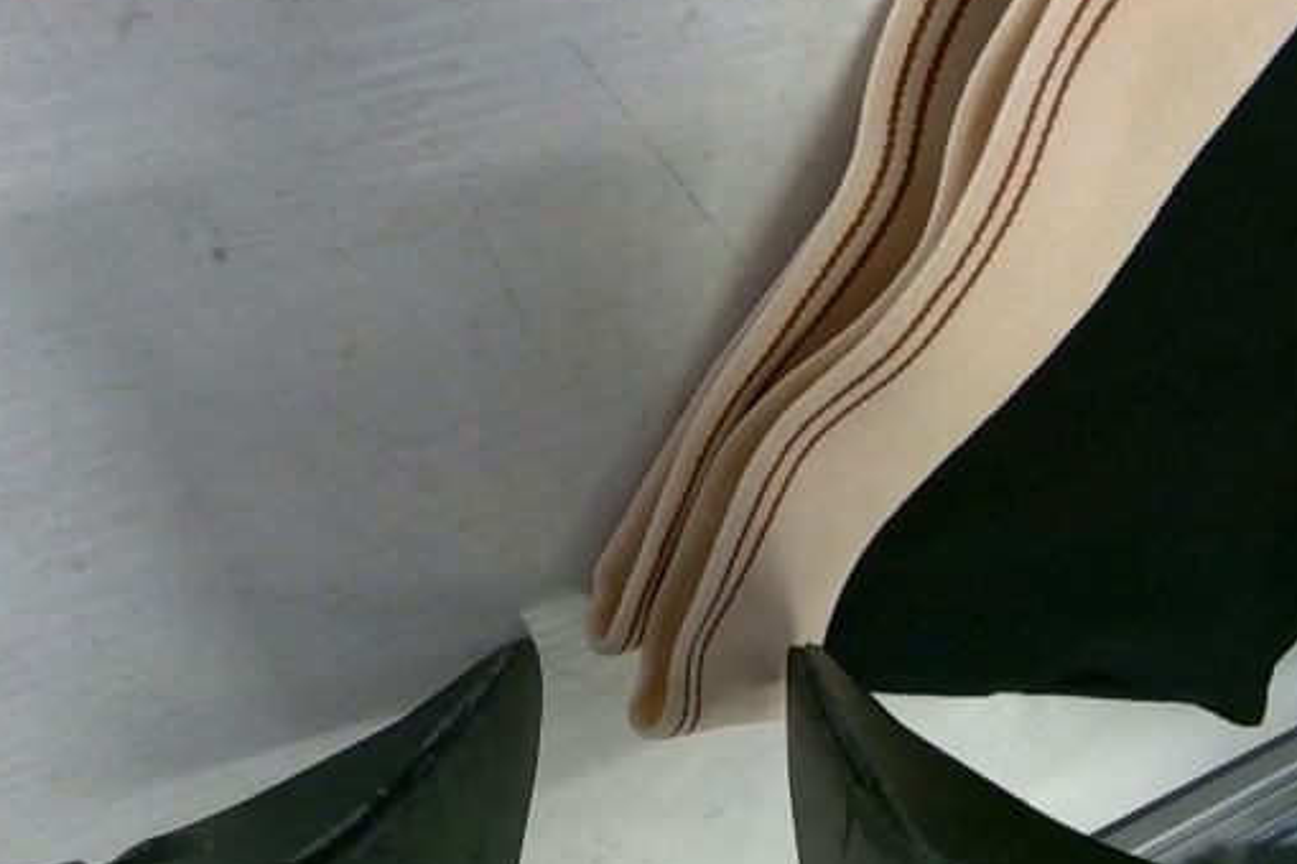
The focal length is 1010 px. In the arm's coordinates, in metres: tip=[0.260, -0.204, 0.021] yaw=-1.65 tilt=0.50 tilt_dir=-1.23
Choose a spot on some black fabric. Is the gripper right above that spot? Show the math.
Black fabric: pixel (1290, 378)
Spot straight below the gripper: (664, 659)
Gap right in the picture ≈ 0.130 m
Gap up in the picture ≈ 0.012 m
Picture right, in the arm's axes = (cos(yaw), sin(yaw)) = (cos(-1.65), sin(-1.65)) = (-0.079, -0.997)
Picture up, in the arm's axes = (-sin(yaw), cos(yaw)) = (0.997, -0.079)
Move = gap right × picture right + gap up × picture up = 0.130 × (-0.079, -0.997) + 0.012 × (0.997, -0.079) = (0.002, -0.131) m
New position = tip + move = (0.260, -0.204) + (0.002, -0.131) = (0.262, -0.335) m
Distance to move = √(0.002² + (-0.131)²) = 0.131 m
Lined up (within 0.02 m)? 0.131 ≥ 0.02, so no
